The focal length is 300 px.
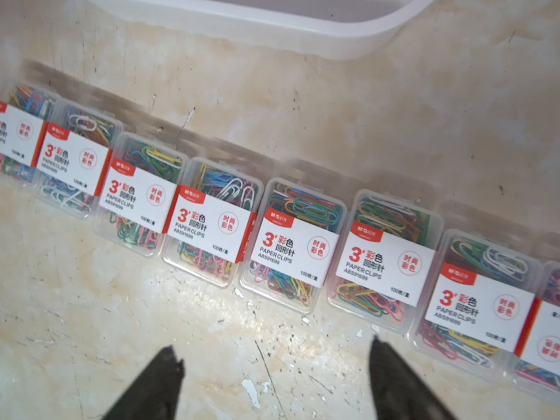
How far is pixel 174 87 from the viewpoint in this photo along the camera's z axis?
22.0 centimetres

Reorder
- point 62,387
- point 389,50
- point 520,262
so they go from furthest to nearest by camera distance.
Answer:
point 62,387, point 389,50, point 520,262

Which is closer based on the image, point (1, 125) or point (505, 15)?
point (505, 15)

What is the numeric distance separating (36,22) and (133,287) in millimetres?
213

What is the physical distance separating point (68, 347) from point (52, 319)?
0.082ft

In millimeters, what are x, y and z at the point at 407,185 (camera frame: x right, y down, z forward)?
(83, -15, 200)

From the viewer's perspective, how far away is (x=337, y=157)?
0.206 m

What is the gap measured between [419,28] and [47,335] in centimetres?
35.3

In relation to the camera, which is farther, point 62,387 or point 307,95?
point 62,387

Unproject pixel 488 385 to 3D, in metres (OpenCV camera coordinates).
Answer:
(0.134, 0.104, 0.203)

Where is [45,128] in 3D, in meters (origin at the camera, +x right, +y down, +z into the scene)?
(-0.168, -0.055, 0.212)

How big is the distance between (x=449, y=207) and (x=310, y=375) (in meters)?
0.142

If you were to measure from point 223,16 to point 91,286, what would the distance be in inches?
8.38

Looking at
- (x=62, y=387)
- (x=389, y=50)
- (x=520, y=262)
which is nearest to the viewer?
(x=520, y=262)

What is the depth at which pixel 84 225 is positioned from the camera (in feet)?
0.788

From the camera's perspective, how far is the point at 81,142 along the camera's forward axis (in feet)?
0.680

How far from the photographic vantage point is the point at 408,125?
0.197m

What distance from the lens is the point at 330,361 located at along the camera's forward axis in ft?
0.714

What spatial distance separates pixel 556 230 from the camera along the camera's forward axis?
0.621 ft

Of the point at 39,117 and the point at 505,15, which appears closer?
the point at 505,15

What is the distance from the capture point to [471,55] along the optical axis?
7.41 inches

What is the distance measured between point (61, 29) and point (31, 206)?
135 mm

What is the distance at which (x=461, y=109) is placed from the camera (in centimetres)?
19.2
